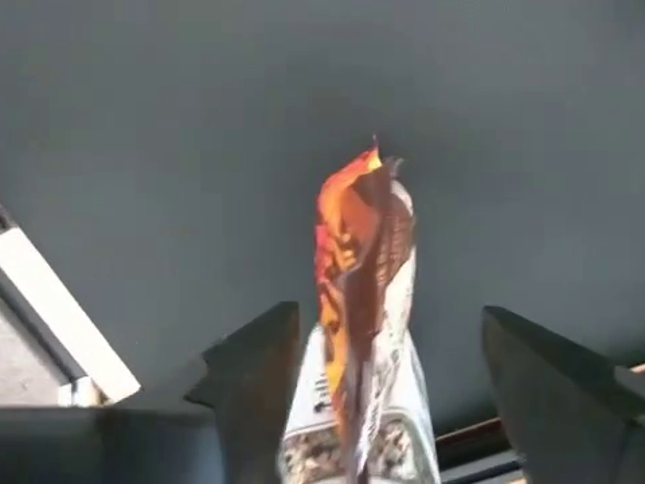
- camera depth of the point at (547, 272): 7.0 in
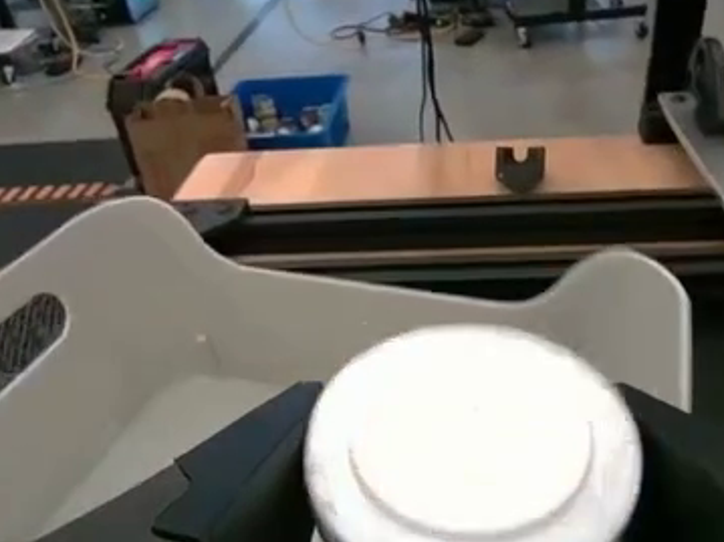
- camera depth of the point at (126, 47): 151.4 in
